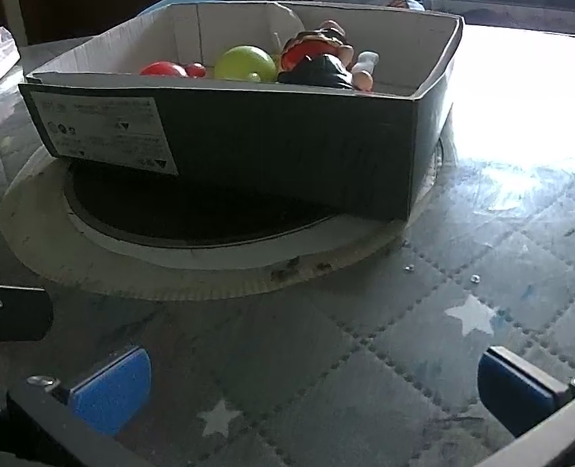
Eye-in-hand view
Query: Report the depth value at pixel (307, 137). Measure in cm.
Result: Approx. 25.4cm.
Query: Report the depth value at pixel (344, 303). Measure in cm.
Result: Approx. 22.5cm.
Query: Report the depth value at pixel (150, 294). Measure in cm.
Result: Approx. 23.8cm.
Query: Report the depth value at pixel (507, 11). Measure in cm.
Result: Approx. 166.1cm.
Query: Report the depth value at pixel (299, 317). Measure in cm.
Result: Approx. 22.0cm.
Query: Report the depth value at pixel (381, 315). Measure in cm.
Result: Approx. 21.7cm.
